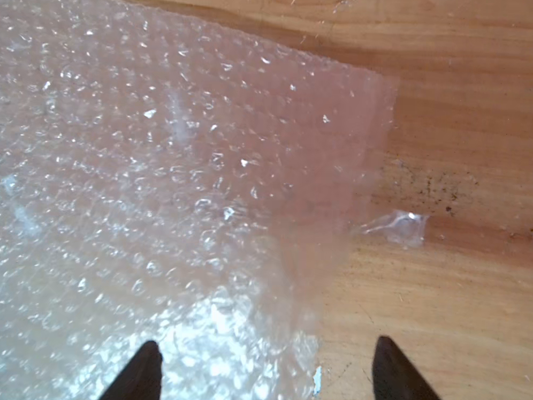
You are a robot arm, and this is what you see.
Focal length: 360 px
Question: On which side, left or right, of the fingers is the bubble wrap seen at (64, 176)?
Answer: Pretty sure it's left.

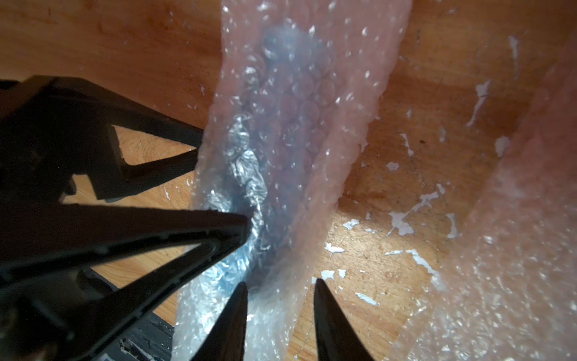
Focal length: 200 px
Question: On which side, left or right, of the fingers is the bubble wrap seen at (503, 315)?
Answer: Pretty sure it's right.

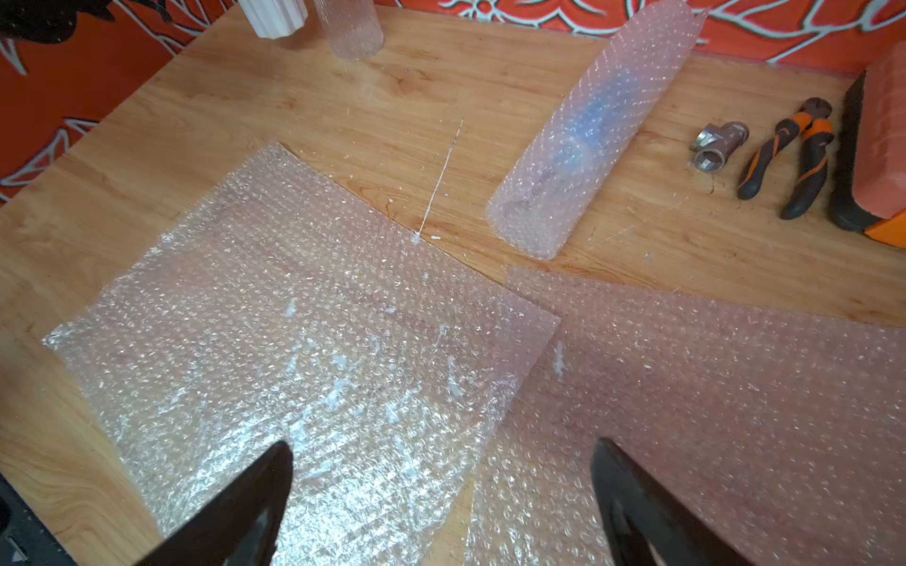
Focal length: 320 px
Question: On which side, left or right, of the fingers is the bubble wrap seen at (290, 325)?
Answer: Pretty sure it's left.

